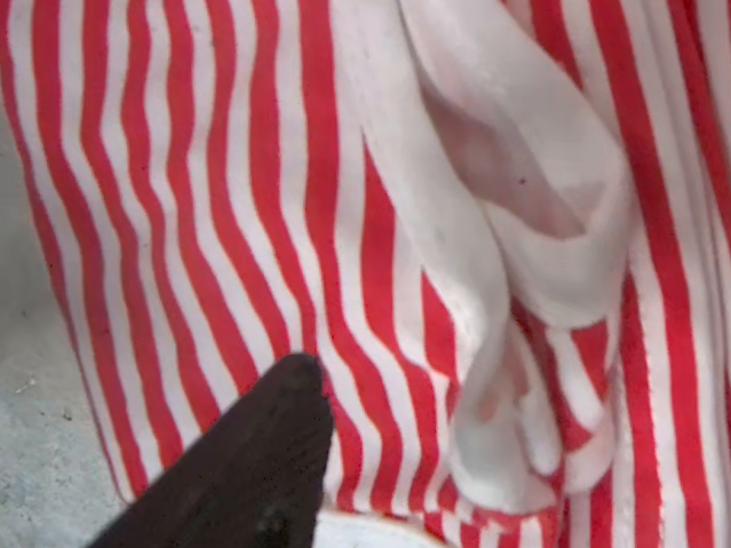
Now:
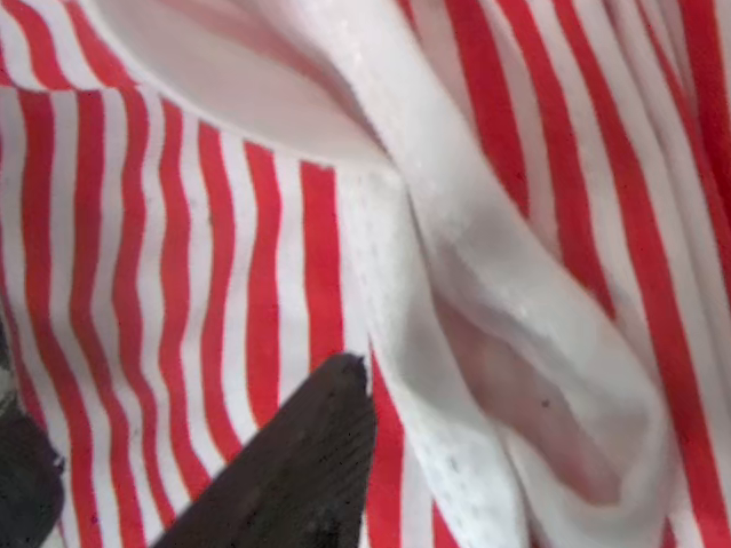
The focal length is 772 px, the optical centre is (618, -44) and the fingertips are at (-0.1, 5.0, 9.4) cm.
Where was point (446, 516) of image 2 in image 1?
[434, 282]
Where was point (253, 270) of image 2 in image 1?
[254, 82]
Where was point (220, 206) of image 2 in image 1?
[221, 26]
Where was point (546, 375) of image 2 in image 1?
[523, 148]
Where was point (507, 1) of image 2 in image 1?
out of view
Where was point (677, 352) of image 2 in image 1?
[638, 117]
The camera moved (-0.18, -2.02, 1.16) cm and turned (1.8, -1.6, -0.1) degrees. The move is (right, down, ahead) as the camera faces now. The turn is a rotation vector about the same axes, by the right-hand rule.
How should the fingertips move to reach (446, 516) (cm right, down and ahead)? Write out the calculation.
In image 1: (434, 282)
Lens distortion: small
Corrected for the turn = (434, 282) rotated by (-1.8, 1.6, 0.1) degrees = (454, 308)
Shift in y = 308 - 516 = -208 px
Pixels from centre = 308 - (-44) = 352 px
Depth = (focal length · move down - pixels from centre · move ahead) / shift = (772 · (-2.02) - 352 · 1.16) / (-208) = (-1559.44 - 408.32) / (-208) = -1967.76 / (-208) = 9.5 cm
Right of the camera ≈ -2.1 cm
Down from the camera ≈ 6.4 cm
From the fingertips = (right, down, depth) - fingertips = (-2.1, 6.4, 9.5) - (-0.1, 5.0, 9.4) = (-2.0, 1.4, 0.1) cm
Is that point where the fingertips would close? maybe
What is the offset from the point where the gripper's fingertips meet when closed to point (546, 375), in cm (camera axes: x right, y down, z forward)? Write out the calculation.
In image 1: (523, 148)
Lens distortion: small
Corrected for the turn = (523, 148) rotated by (-1.8, 1.6, 0.1) degrees = (544, 173)
Shift in y = 173 - 375 = -202 px
Pixels from centre = 173 - (-44) = 217 px
Depth = (focal length · move down - pixels from centre · move ahead) / shift = (772 · (-2.02) - 217 · 1.16) / (-202) = (-1559.44 - 251.72) / (-202) = -1811.16 / (-202) = 9.0 cm
Right of the camera ≈ -0.8 cm
Down from the camera ≈ 4.5 cm
From the fingertips = (right, down, depth) - fingertips = (-0.8, 4.5, 9.0) - (-0.1, 5.0, 9.4) = (-0.7, -0.5, -0.4) cm
Is that point where the fingertips would close? yes
